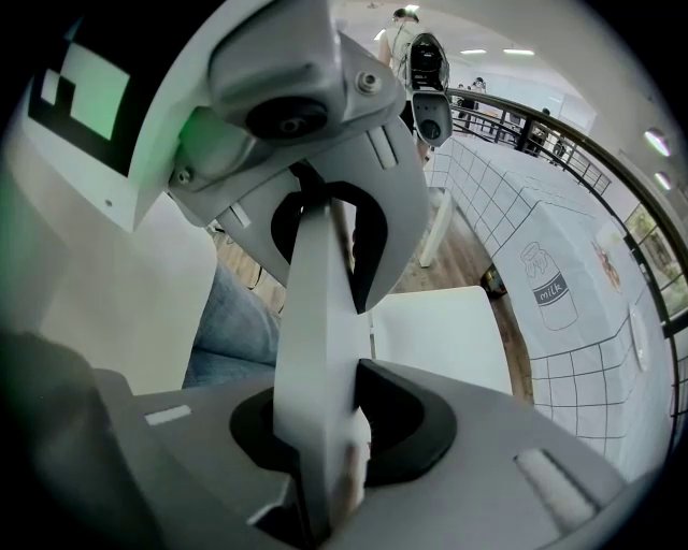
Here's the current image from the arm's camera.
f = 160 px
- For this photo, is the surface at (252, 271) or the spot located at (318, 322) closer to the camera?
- The spot located at (318, 322).
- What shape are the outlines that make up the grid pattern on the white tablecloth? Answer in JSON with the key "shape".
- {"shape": "square"}
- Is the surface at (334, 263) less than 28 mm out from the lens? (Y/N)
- N.
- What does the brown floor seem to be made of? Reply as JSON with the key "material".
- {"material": "wood"}
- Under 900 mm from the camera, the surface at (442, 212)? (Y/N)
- Y.
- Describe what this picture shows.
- A fisheye view from a gripper shows its grey and black jaws around a flat, pale object, with someone's jeans, a white seat-like surface, a table with a white grid-patterned cloth, and a person standing in the background.
